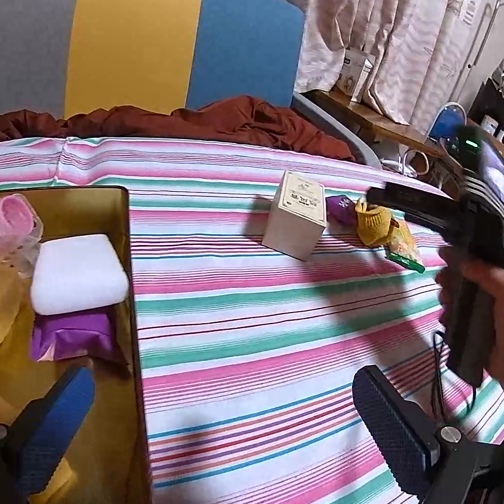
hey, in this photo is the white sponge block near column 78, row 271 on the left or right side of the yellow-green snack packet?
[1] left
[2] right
1
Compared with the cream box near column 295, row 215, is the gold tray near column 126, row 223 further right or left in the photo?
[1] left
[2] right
1
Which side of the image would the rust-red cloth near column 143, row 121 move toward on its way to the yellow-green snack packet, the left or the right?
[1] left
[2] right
2
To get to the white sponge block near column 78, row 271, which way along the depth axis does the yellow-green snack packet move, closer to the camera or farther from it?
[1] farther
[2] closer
2
